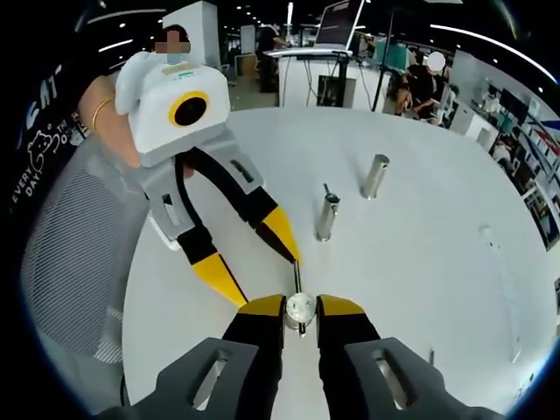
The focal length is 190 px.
**Question:** Camera-to-point at x=182, y=157 range?
**Answer:** 12.7 cm

**Question:** Which object has the greater depth, the point at x=167, y=211 or the point at x=242, y=274?
**Answer:** the point at x=242, y=274

**Question:** Could you tell me how far apart the point at x=242, y=274 and the point at x=167, y=211 really are?
**Answer:** 10.4 cm

**Question:** From this vantage point, how far off is the point at x=290, y=207?
**Answer:** 23.4 cm

**Question:** From the point at x=297, y=299, how far is the point at x=290, y=207?
**Answer:** 14.1 cm

**Question:** Give the depth of the point at x=297, y=299 relative to the camera.
**Answer:** 10.6 cm

